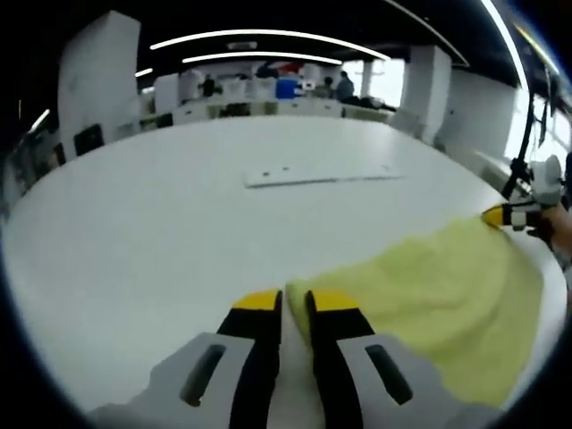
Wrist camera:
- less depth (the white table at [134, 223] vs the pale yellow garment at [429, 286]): The pale yellow garment.
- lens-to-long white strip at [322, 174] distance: 28cm.
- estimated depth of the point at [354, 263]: 15cm.
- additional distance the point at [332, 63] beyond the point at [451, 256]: 468cm.
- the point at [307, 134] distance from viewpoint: 48cm.
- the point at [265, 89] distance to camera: 183cm.
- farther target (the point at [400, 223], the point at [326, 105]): The point at [326, 105].
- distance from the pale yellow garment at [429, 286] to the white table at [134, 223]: 31cm.
